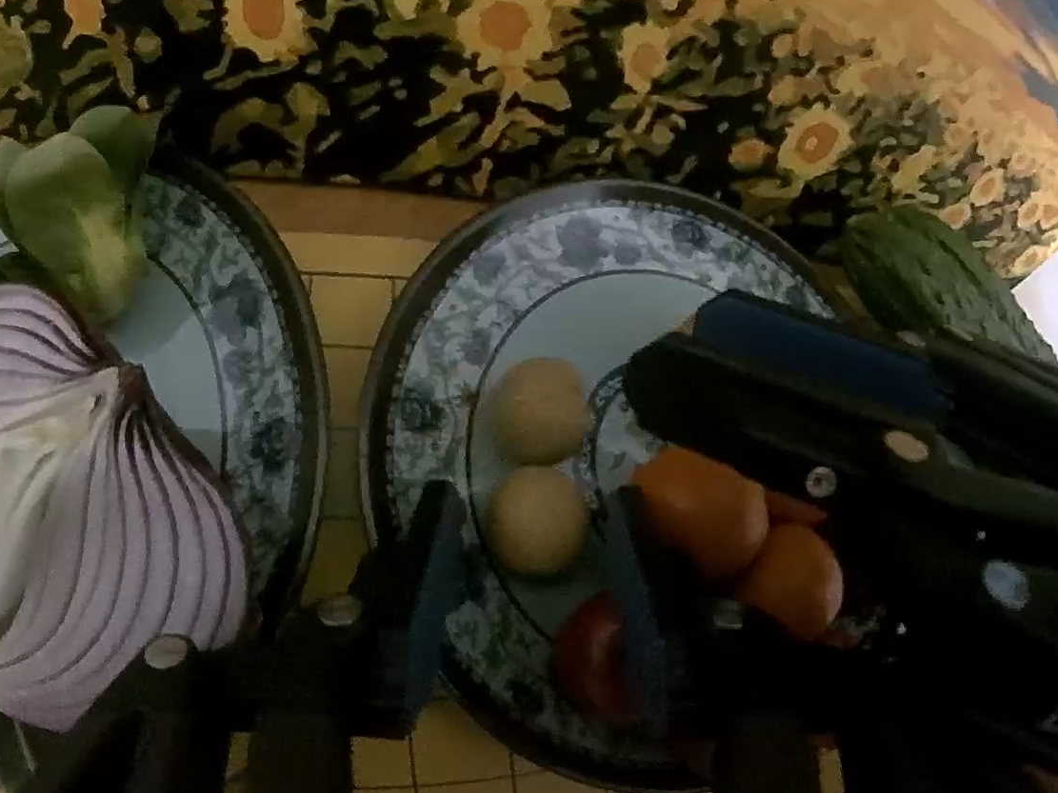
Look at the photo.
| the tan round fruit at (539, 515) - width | 2 cm |
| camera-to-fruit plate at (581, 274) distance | 17 cm |
